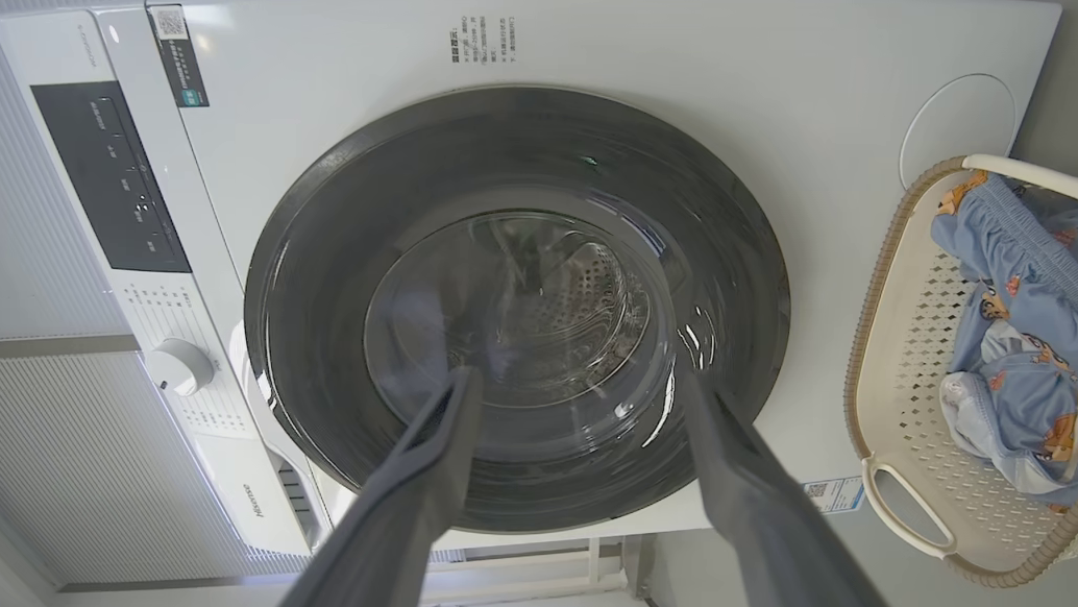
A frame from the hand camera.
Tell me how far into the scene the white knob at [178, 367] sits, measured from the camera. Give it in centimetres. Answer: The white knob at [178, 367] lies at roughly 45 centimetres from the camera.
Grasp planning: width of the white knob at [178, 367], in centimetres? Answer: The physical width of the white knob at [178, 367] comes out to 5 centimetres.
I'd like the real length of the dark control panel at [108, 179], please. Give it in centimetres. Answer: The object referred to as the dark control panel at [108, 179] is roughly 14 centimetres long.
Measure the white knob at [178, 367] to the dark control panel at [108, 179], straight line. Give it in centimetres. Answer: The distance separating the white knob at [178, 367] and the dark control panel at [108, 179] is roughly 17 centimetres.
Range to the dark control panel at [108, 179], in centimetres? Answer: Relative to the camera, the dark control panel at [108, 179] sits at a depth of 37 centimetres.
